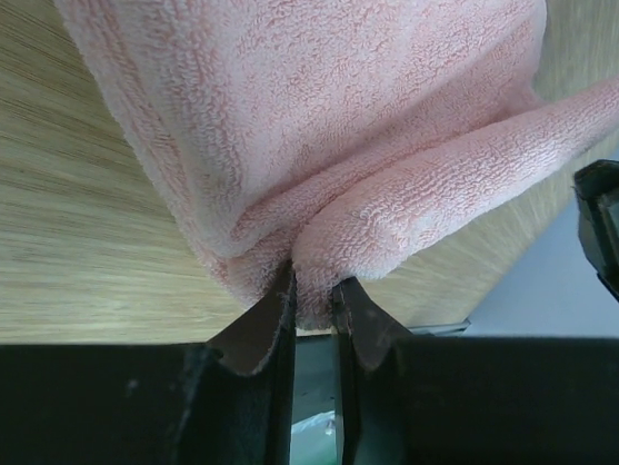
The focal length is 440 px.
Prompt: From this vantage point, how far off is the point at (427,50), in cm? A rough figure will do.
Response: 16

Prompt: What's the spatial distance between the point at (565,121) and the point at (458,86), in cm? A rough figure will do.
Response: 4

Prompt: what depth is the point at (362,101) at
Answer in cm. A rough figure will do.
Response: 15

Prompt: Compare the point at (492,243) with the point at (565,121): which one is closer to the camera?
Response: point at (565,121)

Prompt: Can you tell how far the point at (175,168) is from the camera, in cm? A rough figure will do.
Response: 12

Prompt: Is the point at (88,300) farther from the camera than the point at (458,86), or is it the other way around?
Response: point at (458,86)

